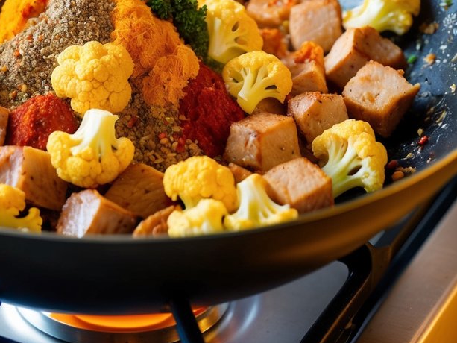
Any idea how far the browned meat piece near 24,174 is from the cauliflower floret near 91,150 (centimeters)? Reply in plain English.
3.0 centimeters or so.
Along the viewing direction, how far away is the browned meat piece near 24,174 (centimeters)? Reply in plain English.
64.0 centimeters, roughly.
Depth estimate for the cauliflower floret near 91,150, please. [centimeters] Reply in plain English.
It's 64.6 centimeters away.
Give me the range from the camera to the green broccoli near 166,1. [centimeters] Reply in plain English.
The depth is 74.0 centimeters.
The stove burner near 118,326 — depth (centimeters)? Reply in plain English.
Depth: 65.4 centimeters.
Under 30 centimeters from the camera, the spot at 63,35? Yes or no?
No
